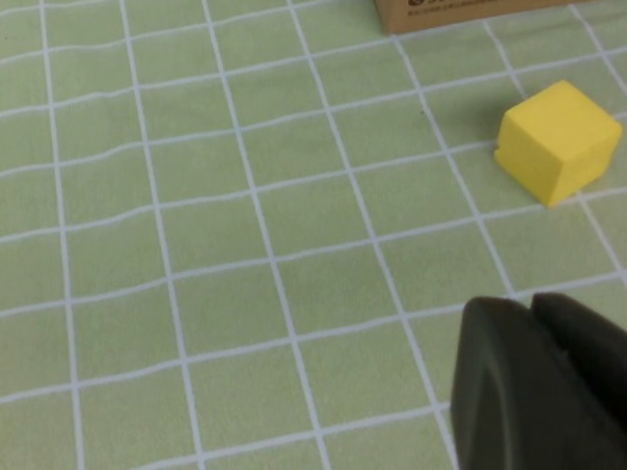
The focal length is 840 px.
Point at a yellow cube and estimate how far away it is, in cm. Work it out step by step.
Pixel: (560, 142)
Opposite edges: (520, 182), (591, 99)
Span in pixels = √((591 - 520)² + (182 - 99)²) = 109 px
Actual span ≈ 4.9 cm
Depth = focal length × actual span / span in pixels = 840 × 4.9 / 109 = 37.8 cm
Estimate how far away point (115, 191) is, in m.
0.43
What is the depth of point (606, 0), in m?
0.47
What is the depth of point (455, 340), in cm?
36.2
